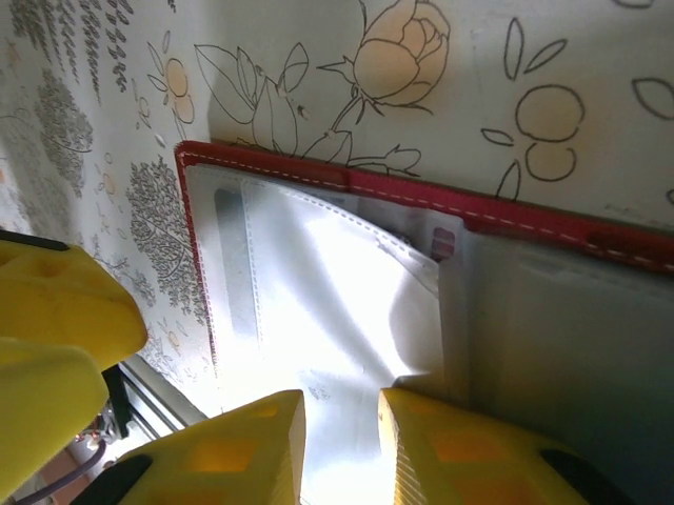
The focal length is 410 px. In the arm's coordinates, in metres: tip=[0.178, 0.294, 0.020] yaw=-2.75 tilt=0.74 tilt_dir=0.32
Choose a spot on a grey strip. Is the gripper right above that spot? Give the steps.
Grey strip: at (234, 263)
Going straight down, the gripper lands at: (356, 399)
Offset right in the picture ≈ -0.041 m
Offset up in the picture ≈ 0.023 m
Picture right, in the arm's axes = (cos(yaw), sin(yaw)) = (cos(-2.75), sin(-2.75)) = (-0.924, -0.382)
Picture up, in the arm's axes = (-sin(yaw), cos(yaw)) = (0.382, -0.924)
Move = offset right × picture right + offset up × picture up = -0.041 × (-0.924, -0.382) + 0.023 × (0.382, -0.924) = (0.047, -0.006) m
Target = tip + move = (0.178, 0.294) + (0.047, -0.006) = (0.225, 0.288) m
Length of the move = √(0.047² + (-0.006)²) = 0.047 m
Lined up (within 0.02 m)? 0.047 ≥ 0.02, so no
